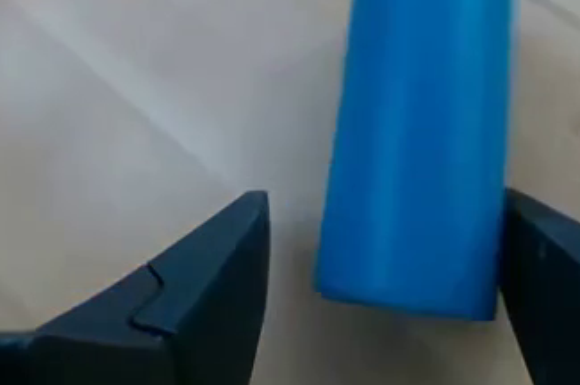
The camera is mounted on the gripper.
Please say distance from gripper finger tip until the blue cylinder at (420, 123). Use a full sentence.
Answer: The gap between the jaw tips and the blue cylinder at (420, 123) is about 2.1 cm.
